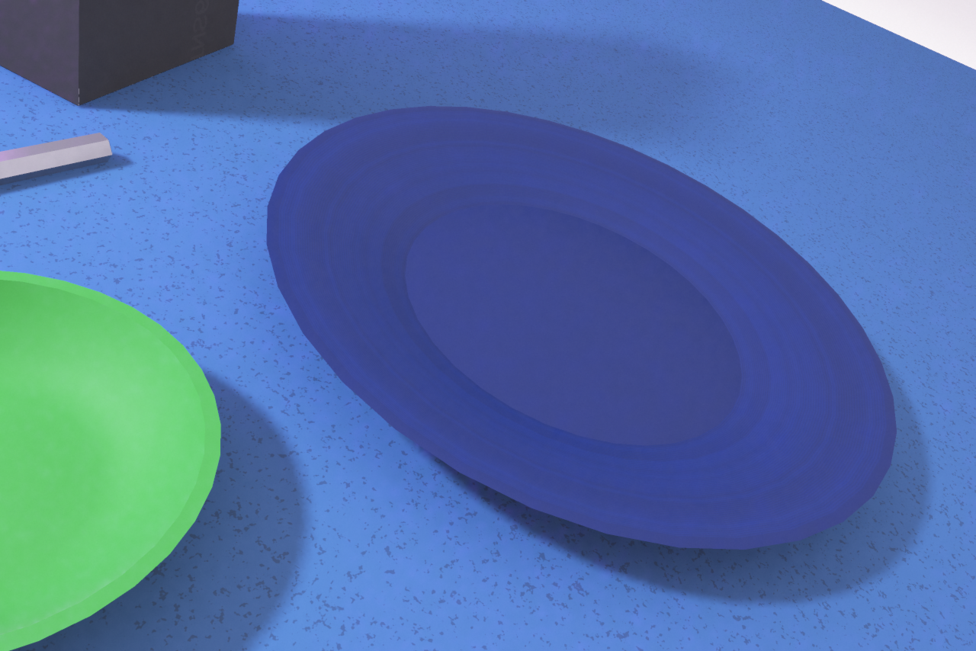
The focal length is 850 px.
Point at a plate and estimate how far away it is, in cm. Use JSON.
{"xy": [581, 327], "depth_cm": 25.9}
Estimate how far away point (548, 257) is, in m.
0.284
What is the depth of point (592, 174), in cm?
32.2
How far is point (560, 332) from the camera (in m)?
0.254
